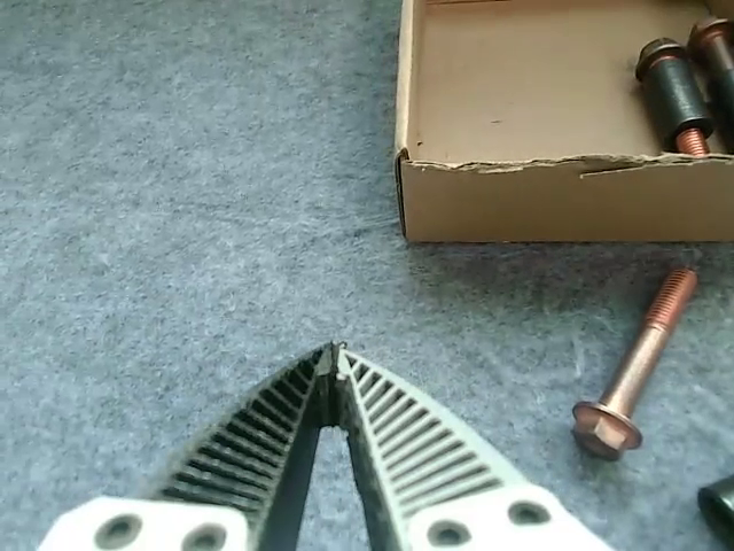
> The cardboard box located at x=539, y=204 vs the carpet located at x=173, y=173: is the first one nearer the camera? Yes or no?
Yes
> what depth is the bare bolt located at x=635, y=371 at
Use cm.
Roughly 16.1cm
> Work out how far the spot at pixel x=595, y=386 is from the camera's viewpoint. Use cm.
Roughly 16.9cm
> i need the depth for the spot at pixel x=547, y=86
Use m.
Roughly 0.232m
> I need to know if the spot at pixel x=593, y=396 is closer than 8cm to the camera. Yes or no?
No
